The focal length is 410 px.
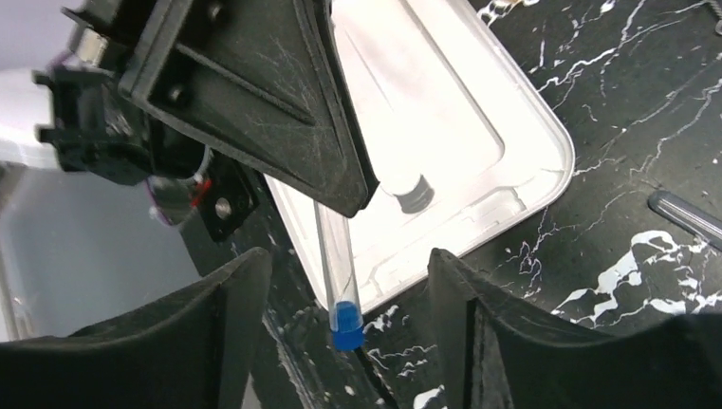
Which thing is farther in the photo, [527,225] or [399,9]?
[399,9]

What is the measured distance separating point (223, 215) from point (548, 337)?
403mm

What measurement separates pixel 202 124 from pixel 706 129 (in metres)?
0.261

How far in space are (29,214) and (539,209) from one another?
0.790 metres

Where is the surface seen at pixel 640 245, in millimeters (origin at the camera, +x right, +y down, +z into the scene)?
(164, 24, 236)

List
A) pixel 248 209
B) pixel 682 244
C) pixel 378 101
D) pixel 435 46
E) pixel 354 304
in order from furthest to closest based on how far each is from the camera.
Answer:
pixel 248 209, pixel 378 101, pixel 435 46, pixel 682 244, pixel 354 304

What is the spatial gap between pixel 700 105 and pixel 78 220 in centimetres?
71.0

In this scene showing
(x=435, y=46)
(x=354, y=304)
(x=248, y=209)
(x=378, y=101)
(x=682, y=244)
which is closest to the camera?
(x=354, y=304)

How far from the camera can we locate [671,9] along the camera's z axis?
23.8 centimetres

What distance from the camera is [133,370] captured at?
2.50 inches

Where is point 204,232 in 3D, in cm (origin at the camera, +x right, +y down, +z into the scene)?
(-16.8, 3.0, 44.3)

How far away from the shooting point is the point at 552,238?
262 millimetres

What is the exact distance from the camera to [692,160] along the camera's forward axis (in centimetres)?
22.7

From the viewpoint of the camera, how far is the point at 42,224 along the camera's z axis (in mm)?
658

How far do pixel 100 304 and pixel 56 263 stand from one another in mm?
142

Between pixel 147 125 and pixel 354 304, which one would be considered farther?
pixel 147 125

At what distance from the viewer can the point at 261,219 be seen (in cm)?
40.1

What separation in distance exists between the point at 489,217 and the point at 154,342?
0.789 ft

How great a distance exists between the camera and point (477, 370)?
0.089m

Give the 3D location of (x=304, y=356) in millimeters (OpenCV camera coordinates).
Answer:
(-50, 134, 361)

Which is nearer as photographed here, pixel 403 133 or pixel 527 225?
pixel 527 225

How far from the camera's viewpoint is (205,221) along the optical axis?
1.458ft

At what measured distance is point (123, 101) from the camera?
345 millimetres
